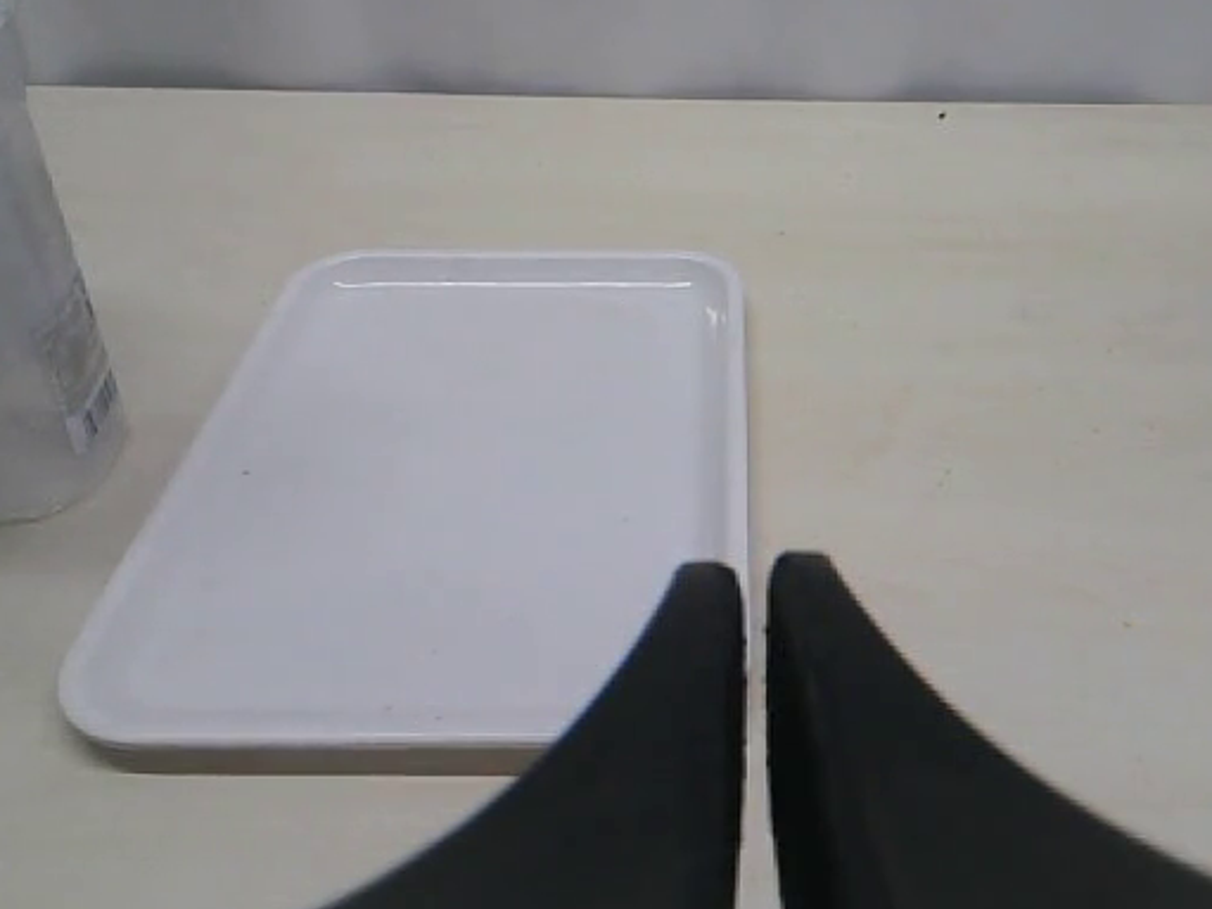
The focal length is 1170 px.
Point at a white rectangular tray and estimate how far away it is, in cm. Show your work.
Location: (432, 511)
Edges: (160, 501), (745, 501)
Size in the image = 745 - 160 = 585 px
Physical size: about 18.9 cm
Depth = focal length * physical size / size in the image = 1170 * 18.9 / 585 = 37.8 cm
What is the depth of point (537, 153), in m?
0.60
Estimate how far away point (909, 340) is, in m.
0.47
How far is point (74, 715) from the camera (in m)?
0.31
